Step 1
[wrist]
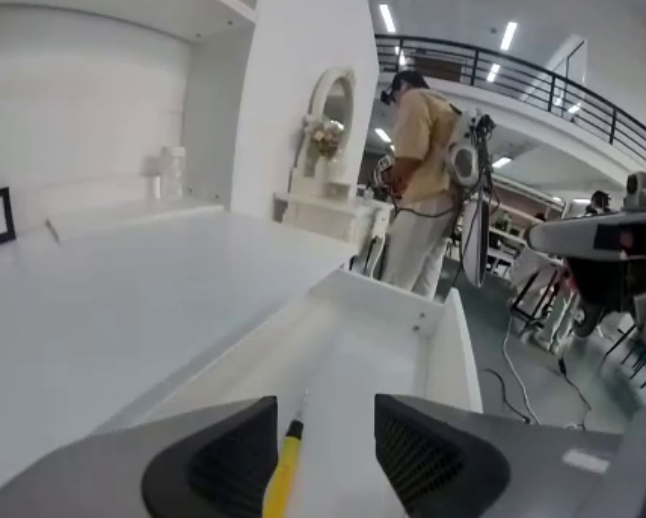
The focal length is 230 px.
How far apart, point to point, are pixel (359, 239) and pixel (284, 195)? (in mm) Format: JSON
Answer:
{"answer_mm": 451}
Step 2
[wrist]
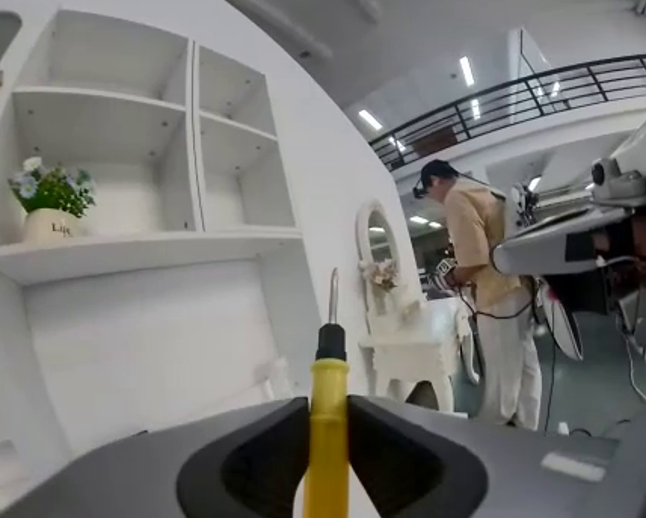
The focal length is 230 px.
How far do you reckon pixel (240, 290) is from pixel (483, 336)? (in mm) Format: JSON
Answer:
{"answer_mm": 1145}
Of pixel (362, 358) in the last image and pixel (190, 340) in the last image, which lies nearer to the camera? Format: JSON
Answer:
{"answer": "pixel (190, 340) in the last image"}
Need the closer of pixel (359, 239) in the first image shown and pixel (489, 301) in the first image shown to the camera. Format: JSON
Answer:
{"answer": "pixel (359, 239) in the first image shown"}
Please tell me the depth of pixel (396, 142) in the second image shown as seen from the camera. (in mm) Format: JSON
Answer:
{"answer_mm": 4836}
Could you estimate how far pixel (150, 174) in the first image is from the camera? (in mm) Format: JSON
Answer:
{"answer_mm": 563}
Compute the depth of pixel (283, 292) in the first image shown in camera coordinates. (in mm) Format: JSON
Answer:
{"answer_mm": 250}
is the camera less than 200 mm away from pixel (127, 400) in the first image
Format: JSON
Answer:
{"answer": true}
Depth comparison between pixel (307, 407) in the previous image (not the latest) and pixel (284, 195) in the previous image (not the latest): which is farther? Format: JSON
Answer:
{"answer": "pixel (284, 195) in the previous image (not the latest)"}
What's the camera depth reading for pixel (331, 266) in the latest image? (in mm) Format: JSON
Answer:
{"answer_mm": 1166}
